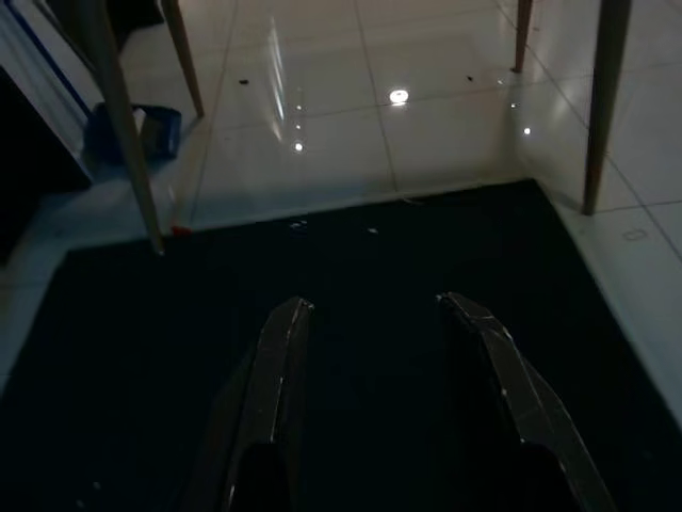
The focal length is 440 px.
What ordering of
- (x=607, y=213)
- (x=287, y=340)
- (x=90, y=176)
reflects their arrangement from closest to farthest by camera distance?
(x=287, y=340), (x=607, y=213), (x=90, y=176)

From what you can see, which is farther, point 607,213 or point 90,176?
point 90,176

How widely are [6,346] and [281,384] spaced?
3.962 feet

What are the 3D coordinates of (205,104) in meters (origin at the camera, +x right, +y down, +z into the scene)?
(-0.497, -0.530, 1.532)

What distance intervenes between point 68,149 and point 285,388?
146.2 centimetres

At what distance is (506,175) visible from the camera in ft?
3.788

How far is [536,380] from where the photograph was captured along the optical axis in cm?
7.7

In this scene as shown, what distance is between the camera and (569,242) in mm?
997

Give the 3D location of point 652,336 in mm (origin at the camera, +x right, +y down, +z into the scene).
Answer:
(599, 160, 850)

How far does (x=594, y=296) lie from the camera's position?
0.908 meters

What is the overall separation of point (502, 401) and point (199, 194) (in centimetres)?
128.1

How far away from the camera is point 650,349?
2.746 ft

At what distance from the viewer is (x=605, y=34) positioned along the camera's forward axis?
2.678 ft

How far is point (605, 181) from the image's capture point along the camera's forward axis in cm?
110.8

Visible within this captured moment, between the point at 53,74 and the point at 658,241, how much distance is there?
164.2cm

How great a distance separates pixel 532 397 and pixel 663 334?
98.3cm

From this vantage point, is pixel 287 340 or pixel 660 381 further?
pixel 660 381

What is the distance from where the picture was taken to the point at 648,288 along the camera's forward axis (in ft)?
2.997

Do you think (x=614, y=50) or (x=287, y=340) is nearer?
(x=287, y=340)

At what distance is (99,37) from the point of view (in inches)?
31.03

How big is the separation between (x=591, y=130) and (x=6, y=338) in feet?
4.546

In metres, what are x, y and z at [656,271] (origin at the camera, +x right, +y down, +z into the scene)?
(0.672, 0.037, 0.940)

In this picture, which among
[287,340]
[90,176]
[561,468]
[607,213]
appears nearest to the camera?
[561,468]
